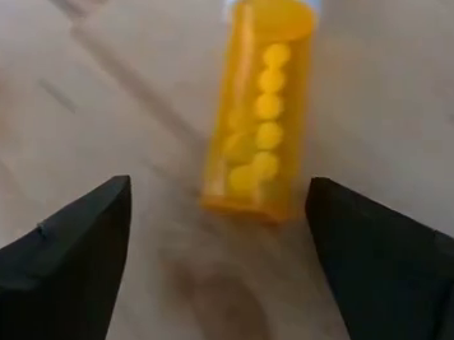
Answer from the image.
fingertip distance (the orange bottle at (265, 96)): 3 cm
